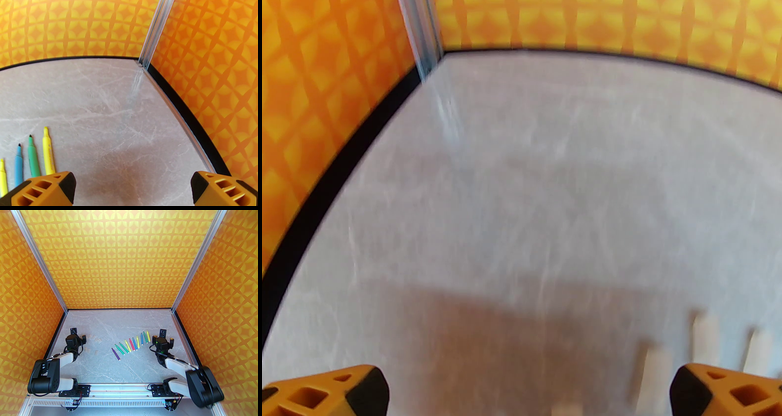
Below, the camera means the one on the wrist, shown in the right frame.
Query: I need to know: is the small whitish plastic pen caps at x=654, y=382 nearer the camera than the grey marble tabletop at x=552, y=177 is?
Result: yes
Query: I need to know: is the surface at x=370, y=356 nearer the camera than the surface at x=639, y=204 is?
Result: yes
Query: I need to know: is the surface at x=335, y=184 nearer the camera than the surface at x=569, y=331 is?
Result: no
Query: I need to know: is the surface at x=569, y=191 nearer the camera than the surface at x=668, y=237 is?
Result: no
Query: How far into the scene is the surface at x=725, y=170, counting from the camera?
Result: 23.6 centimeters
